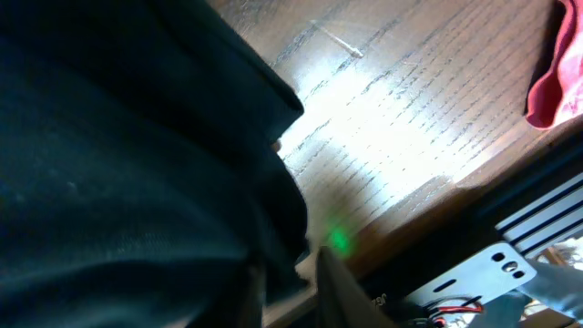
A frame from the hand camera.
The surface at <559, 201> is 19 mm above the work surface.
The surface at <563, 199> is 19 mm above the work surface.
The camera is 113 mm above the work surface.
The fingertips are 59 mm off the work surface.
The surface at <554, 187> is 16 mm above the work surface.
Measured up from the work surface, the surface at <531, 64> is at 0 mm.
